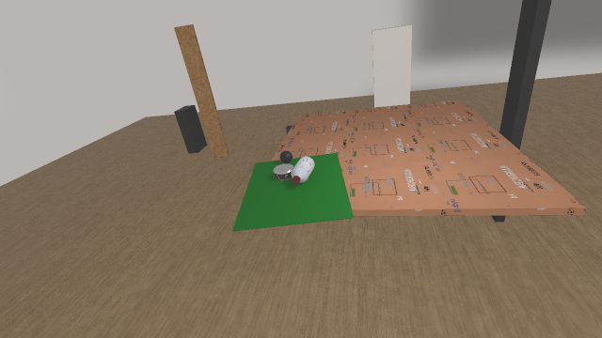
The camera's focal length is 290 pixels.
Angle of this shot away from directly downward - 64°
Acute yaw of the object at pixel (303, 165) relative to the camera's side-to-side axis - 72°
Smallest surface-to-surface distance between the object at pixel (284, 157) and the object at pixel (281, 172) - 5 centimetres
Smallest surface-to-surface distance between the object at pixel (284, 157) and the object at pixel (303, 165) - 8 centimetres
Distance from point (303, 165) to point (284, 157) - 17 centimetres
